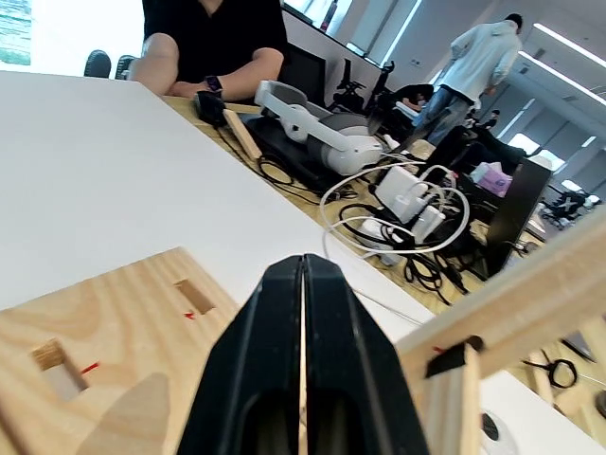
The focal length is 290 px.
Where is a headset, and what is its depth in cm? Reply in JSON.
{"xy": [339, 141], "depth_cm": 53.4}
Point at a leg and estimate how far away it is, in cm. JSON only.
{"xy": [163, 59], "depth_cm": 78.2}
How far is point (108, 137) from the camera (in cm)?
36.7
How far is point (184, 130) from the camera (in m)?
0.470
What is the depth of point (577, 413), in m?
0.404
